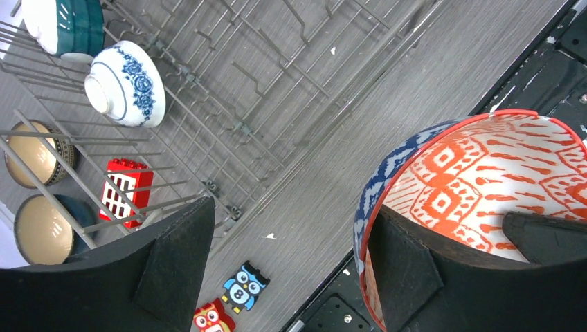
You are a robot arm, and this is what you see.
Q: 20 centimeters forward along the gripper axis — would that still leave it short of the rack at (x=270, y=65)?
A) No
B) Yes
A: B)
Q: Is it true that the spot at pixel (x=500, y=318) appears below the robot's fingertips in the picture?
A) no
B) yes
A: B)
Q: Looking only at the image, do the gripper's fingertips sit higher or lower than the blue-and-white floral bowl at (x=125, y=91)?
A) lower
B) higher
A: A)
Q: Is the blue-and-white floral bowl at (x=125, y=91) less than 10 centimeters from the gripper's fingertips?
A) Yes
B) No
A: B)
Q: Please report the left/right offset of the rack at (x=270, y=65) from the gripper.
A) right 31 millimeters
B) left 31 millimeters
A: B)
